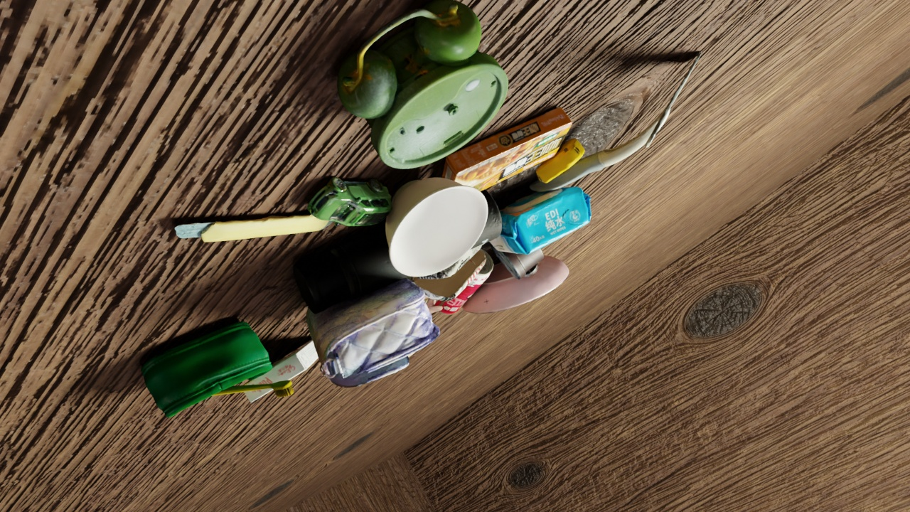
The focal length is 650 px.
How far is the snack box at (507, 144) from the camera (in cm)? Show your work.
Edge pixels: (442, 176), (571, 120)
Actual size ≈ 15.8 cm
Size in the image = √((571 − 442)² + (176 − 120)²) = 141 px
Distance = focal length × actual size / size in the image = 650 × 15.8 / 141 = 72.8 cm
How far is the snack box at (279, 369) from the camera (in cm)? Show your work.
Edge pixels: (245, 396), (316, 351)
Actual size ≈ 11.6 cm
Size in the image = √((316 − 245)² + (396 − 351)²) = 84 px
Distance = focal length × actual size / size in the image = 650 × 11.6 / 84 = 89.8 cm
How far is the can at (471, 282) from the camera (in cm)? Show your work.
Edge pixels: (490, 256), (435, 313)
Actual size ≈ 12.7 cm
Size in the image = √((490 − 435)² + (313 − 256)²) = 79 px
Distance = focal length × actual size / size in the image = 650 × 12.7 / 79 = 104.5 cm
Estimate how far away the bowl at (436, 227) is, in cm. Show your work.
Edge pixels: (385, 223), (486, 223)
Actual size ≈ 10.7 cm
Size in the image = 486 − 385 = 101 px
Distance = focal length × actual size / size in the image = 650 × 10.7 / 101 = 68.9 cm
